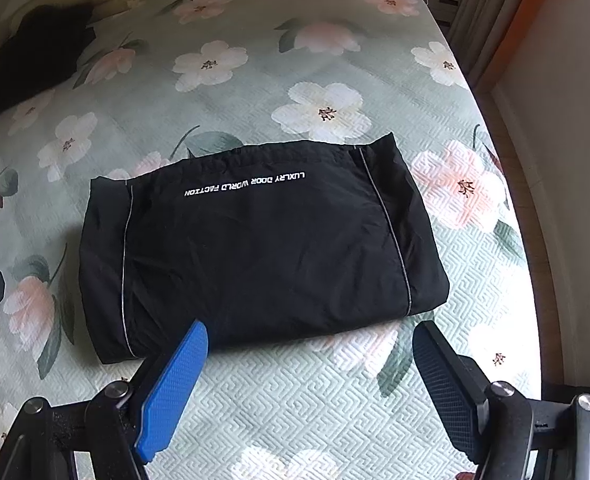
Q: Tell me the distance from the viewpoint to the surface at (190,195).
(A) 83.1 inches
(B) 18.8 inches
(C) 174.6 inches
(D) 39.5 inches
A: B
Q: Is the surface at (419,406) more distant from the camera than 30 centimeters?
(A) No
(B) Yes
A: B
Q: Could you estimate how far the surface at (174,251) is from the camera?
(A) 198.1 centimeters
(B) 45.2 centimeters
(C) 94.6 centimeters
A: B
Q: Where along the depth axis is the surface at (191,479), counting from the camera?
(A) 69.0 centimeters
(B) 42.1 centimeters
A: B
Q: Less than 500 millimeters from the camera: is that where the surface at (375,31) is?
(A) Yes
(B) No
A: B
